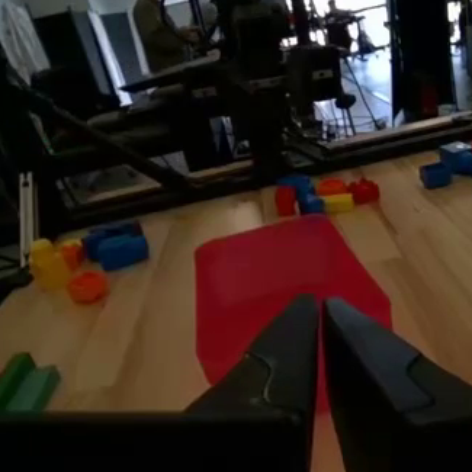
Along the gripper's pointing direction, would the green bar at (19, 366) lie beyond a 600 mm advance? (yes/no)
No
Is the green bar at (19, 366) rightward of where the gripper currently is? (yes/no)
No
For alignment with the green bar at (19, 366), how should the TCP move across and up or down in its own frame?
Left by 231 mm, down by 190 mm
